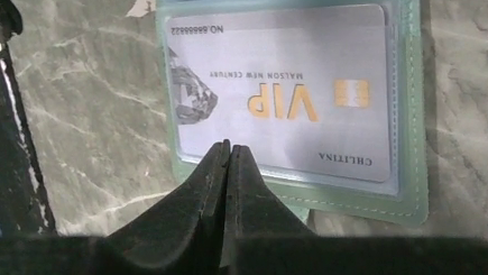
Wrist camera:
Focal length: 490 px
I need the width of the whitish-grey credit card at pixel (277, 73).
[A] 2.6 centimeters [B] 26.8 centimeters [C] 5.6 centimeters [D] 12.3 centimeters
[C] 5.6 centimeters
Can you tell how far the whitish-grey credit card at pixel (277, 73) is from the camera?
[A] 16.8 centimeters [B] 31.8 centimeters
[A] 16.8 centimeters
